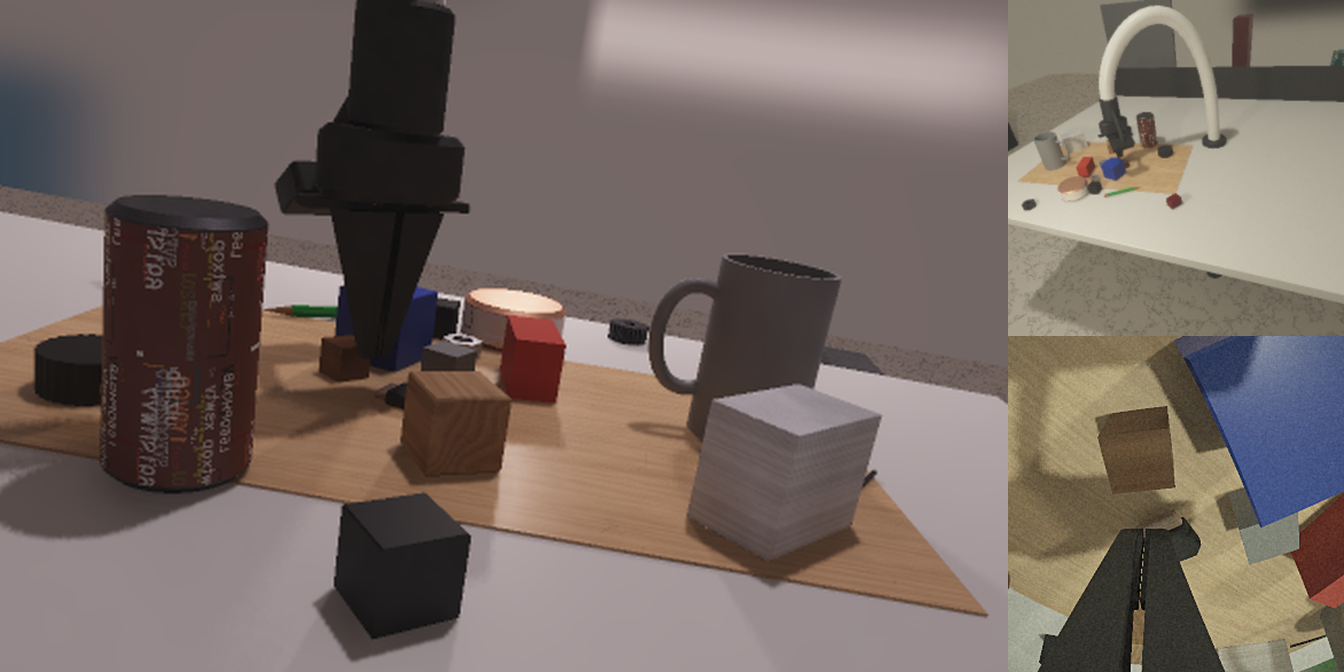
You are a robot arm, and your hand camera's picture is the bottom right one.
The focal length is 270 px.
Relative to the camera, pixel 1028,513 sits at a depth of 0.133 m.
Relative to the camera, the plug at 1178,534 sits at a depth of 0.133 m.
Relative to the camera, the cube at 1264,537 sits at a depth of 0.113 m.
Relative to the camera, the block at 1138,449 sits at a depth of 0.087 m.
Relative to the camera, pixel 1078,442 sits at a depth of 0.109 m.
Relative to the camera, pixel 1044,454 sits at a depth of 0.112 m.
